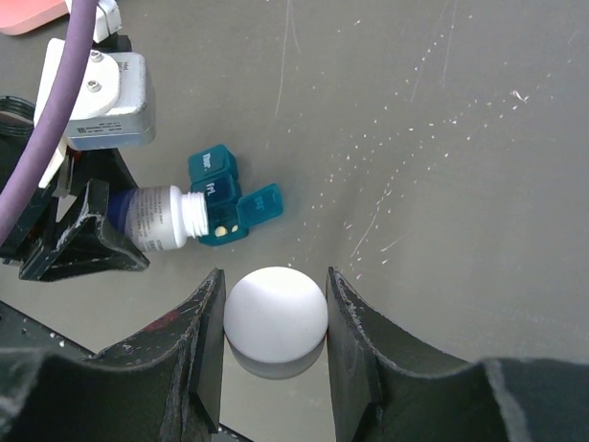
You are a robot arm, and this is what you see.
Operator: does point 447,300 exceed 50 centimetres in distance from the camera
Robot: No
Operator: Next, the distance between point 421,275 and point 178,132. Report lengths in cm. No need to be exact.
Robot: 28 centimetres
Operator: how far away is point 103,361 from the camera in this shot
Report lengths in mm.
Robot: 62 millimetres
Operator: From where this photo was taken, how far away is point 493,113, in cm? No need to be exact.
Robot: 29 centimetres
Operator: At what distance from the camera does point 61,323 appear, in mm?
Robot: 367 millimetres
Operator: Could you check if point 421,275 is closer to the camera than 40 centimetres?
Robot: Yes
